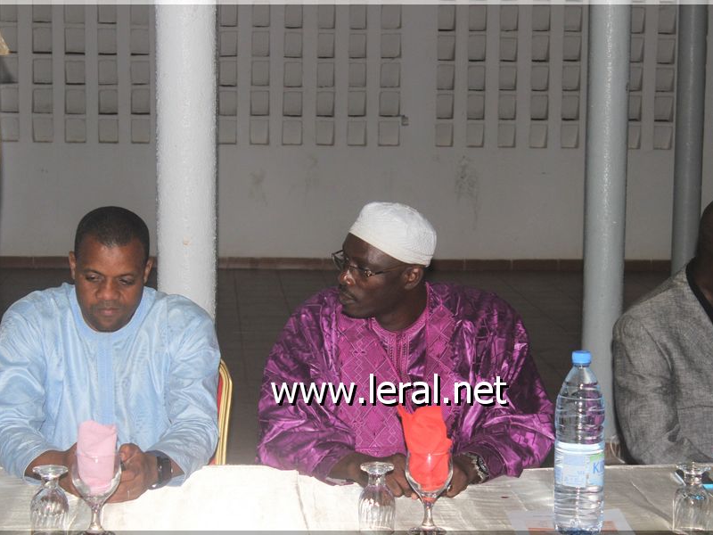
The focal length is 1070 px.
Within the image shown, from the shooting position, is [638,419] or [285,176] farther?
[285,176]

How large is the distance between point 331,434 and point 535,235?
29.2 ft

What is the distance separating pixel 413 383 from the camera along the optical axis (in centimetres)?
317

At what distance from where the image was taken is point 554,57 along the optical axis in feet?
36.4

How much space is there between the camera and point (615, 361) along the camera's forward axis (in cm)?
333

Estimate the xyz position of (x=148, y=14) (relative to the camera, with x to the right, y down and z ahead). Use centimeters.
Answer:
(-208, -253, 1073)

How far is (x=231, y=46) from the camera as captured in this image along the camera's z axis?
1087cm

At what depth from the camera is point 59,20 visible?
35.1ft

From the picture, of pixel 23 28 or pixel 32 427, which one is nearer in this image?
pixel 32 427

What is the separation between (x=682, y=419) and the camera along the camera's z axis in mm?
3286

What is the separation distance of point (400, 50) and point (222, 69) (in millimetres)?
1841

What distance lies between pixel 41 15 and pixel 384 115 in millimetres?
3583

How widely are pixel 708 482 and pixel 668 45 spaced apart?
30.3ft

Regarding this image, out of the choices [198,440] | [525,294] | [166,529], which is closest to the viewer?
[166,529]

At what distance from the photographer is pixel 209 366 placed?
9.88ft

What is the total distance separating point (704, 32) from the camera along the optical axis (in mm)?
7184

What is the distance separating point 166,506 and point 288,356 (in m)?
0.78

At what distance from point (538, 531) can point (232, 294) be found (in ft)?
25.4

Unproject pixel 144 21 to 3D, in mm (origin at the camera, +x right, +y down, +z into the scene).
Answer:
(-2115, -2454, 10732)

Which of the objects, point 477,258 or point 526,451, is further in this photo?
point 477,258

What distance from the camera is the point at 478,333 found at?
10.5 feet

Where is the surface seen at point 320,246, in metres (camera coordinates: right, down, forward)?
(-0.39, -0.22, 11.47)

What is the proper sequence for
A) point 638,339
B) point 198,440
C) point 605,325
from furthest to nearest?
1. point 605,325
2. point 638,339
3. point 198,440
